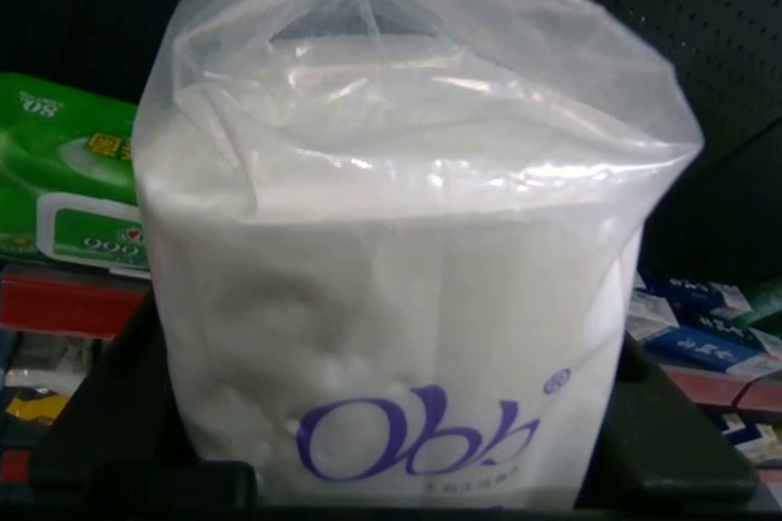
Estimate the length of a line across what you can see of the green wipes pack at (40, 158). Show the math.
True size ≈ 9.6 cm
Edge pixels: (28, 254), (51, 84)
Size in pixels = √((51 - 28)² + (254 - 84)²) = 172 px
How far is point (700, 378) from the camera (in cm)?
57.5
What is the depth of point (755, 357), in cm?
56.8
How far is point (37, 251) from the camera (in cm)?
28.0
